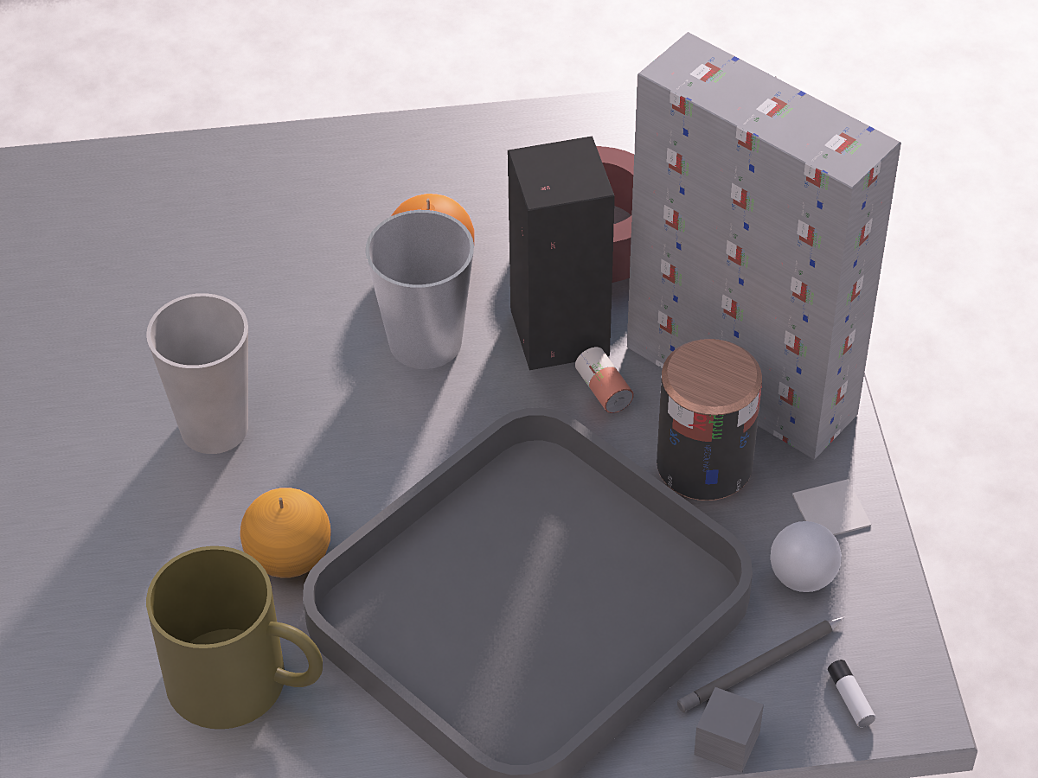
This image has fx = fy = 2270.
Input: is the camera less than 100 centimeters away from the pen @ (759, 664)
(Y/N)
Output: N
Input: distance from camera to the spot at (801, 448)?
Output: about 175 centimeters
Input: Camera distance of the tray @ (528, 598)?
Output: about 167 centimeters
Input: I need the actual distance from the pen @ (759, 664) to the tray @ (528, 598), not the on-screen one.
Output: about 18 centimeters
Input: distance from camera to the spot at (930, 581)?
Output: about 266 centimeters
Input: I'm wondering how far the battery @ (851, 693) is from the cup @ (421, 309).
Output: about 44 centimeters
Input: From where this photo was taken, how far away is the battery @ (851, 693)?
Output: about 160 centimeters
